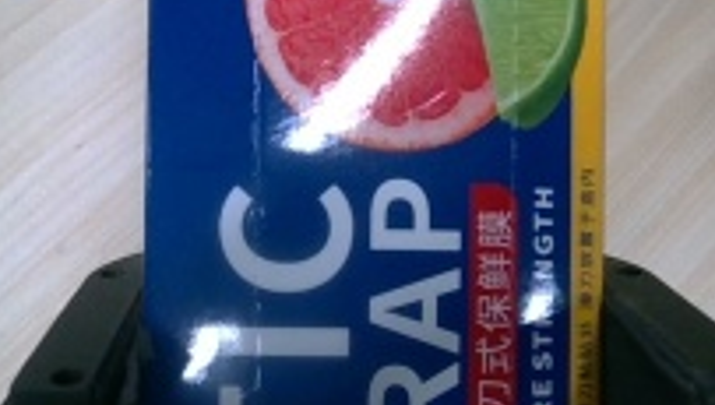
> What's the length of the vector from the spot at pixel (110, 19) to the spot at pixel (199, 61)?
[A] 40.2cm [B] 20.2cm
B
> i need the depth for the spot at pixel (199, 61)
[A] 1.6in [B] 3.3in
B
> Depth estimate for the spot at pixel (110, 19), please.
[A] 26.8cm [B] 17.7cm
A
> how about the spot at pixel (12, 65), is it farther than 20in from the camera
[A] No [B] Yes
A
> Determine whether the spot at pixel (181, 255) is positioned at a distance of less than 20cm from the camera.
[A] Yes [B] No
A
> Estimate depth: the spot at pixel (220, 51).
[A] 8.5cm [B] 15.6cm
A
